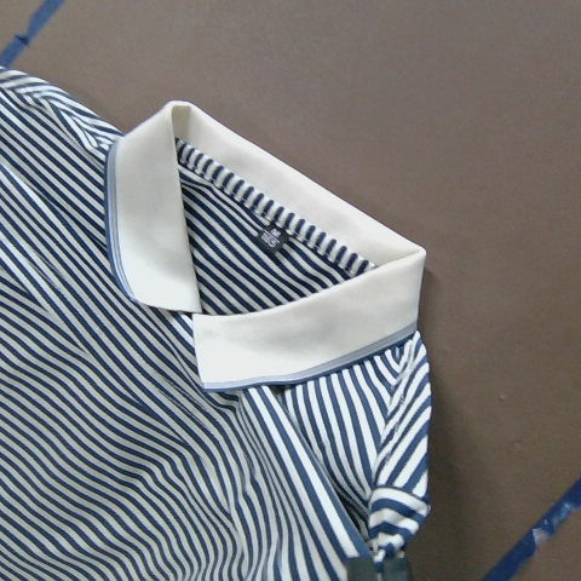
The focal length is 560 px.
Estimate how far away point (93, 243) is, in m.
0.305
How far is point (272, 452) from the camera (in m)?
0.258
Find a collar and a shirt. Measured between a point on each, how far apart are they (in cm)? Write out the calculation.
Collar: at (300, 339), depth ≈ 27.5 cm
Shirt: at (185, 366), depth ≈ 29.1 cm
Gap across the image ≈ 6.3 cm
Depth gap = 29.1 - 27.5 = 1.6 cm
Distance = √(gap across the image² + depth gap²) = √(6.3² + 1.6²) = 6.5 cm
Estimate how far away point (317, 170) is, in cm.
30.6
